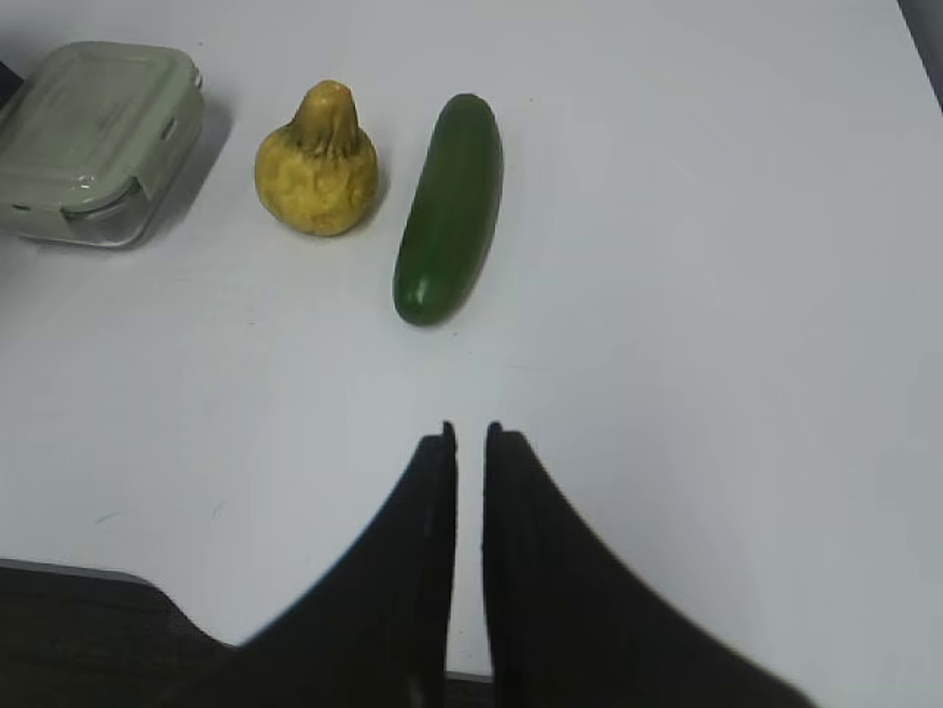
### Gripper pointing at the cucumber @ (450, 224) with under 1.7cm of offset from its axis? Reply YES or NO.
NO

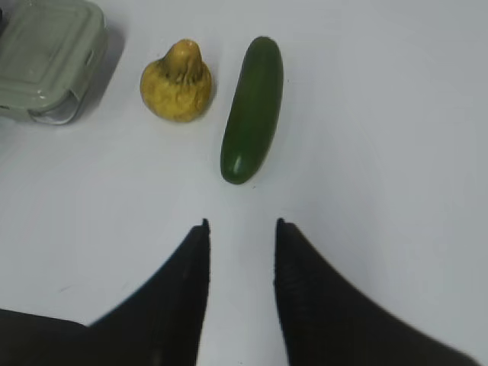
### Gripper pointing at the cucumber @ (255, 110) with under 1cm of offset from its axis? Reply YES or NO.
NO

